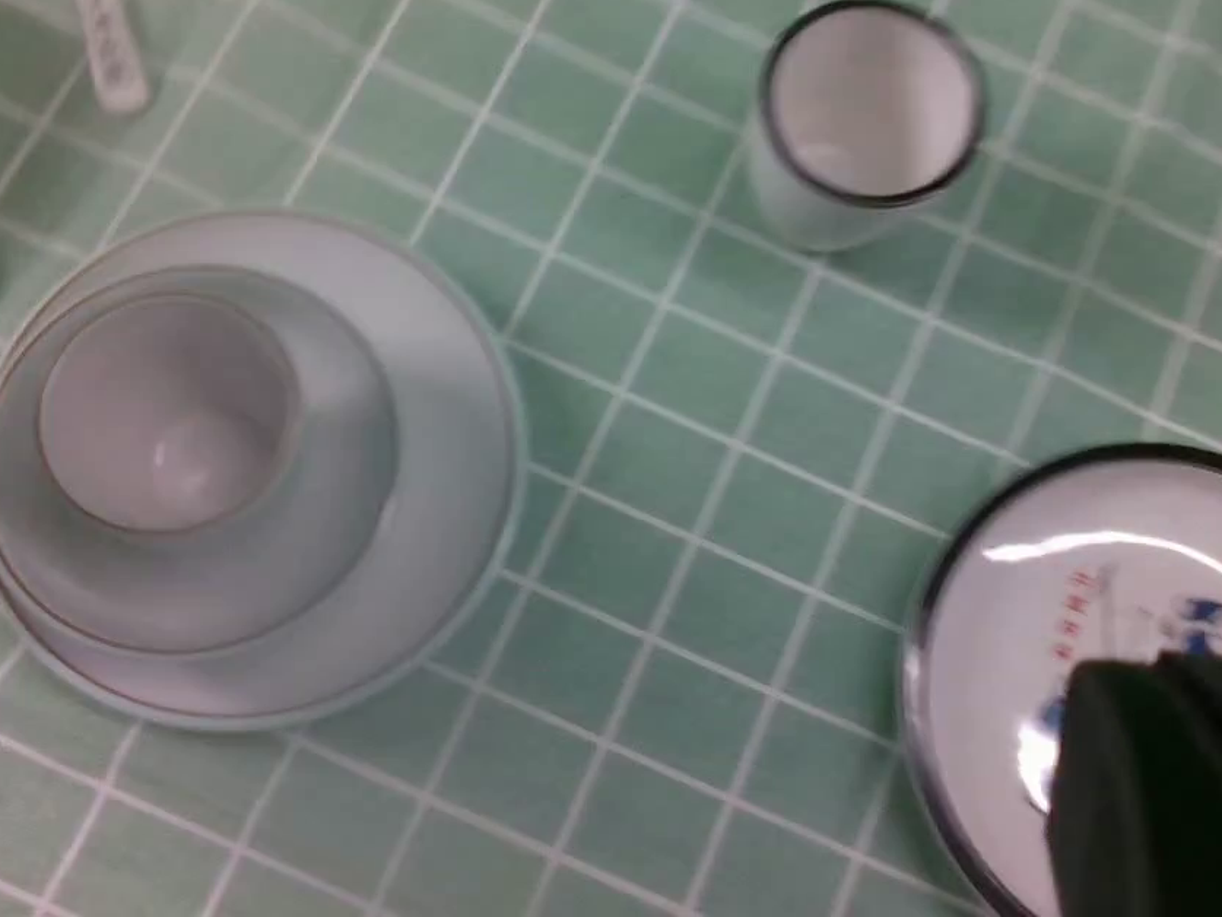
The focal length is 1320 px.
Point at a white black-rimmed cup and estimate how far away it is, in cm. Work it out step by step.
Position in the image: (867, 119)
Edge pixels: (752, 121), (980, 129)
Size in pixels = √((980 − 752)² + (129 − 121)²) = 228 px
Real size ≈ 7.8 cm
Distance = focal length × real size / size in pixels = 1320 × 7.8 / 228 = 45.2 cm
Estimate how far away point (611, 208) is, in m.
0.51
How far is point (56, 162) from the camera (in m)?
0.48
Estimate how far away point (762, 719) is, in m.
0.47
